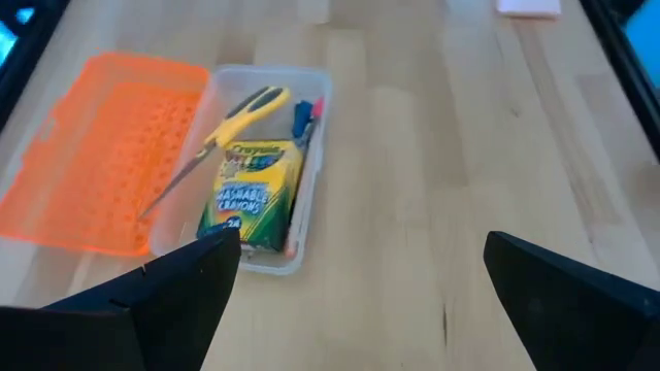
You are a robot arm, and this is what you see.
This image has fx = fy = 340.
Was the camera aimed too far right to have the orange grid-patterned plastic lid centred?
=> yes
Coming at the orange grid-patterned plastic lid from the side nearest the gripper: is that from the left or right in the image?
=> right
